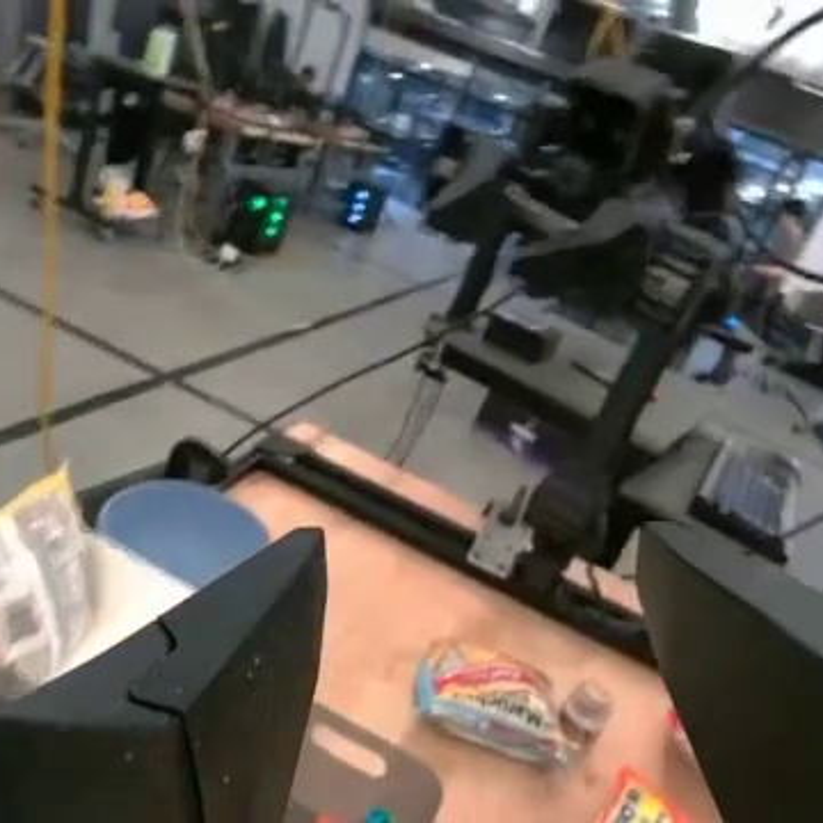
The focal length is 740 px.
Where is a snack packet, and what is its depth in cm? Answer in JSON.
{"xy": [481, 689], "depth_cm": 64.8}
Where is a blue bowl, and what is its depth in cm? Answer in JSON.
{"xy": [170, 517], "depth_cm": 68.5}
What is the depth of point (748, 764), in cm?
7.8
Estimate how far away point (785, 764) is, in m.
0.071
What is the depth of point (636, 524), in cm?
112.3
